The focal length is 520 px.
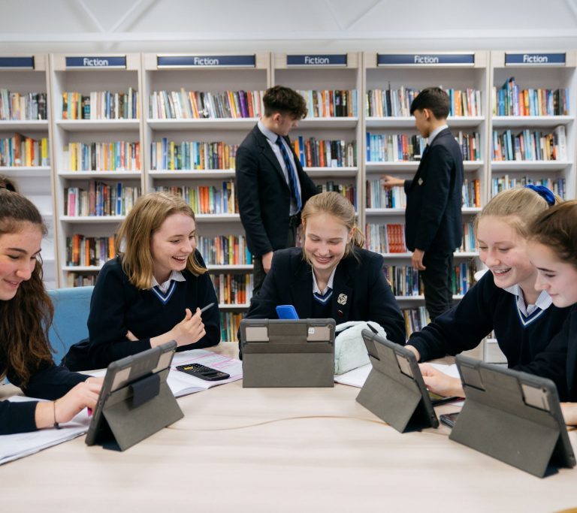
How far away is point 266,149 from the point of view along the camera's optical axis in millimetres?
3168

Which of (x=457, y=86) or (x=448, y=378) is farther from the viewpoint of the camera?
(x=457, y=86)

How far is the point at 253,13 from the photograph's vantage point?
4.29 meters

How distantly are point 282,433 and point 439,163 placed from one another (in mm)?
2512

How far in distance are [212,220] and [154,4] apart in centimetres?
186

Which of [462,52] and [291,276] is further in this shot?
[462,52]

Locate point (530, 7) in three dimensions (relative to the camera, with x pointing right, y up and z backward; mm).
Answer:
(2011, 2064, -4277)

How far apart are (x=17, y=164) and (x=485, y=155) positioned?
367 cm

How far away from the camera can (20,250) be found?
1222mm

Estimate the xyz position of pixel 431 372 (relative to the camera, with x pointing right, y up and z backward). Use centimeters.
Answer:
(34, -28, -124)

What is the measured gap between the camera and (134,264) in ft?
5.84

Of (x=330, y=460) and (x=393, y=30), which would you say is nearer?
(x=330, y=460)

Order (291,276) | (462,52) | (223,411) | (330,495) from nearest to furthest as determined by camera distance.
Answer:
(330,495) → (223,411) → (291,276) → (462,52)

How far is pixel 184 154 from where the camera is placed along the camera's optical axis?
4.06 metres

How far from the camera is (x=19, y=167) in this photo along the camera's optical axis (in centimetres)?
403

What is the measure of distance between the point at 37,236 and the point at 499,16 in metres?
4.29

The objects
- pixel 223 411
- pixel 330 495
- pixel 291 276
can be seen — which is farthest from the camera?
pixel 291 276

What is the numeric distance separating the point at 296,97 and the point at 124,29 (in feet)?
6.66

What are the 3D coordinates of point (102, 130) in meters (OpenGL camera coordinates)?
(-1.51, 1.03, -4.20)

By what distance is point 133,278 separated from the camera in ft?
5.78

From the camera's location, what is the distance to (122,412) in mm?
1025

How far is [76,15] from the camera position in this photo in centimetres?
427

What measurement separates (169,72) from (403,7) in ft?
6.57
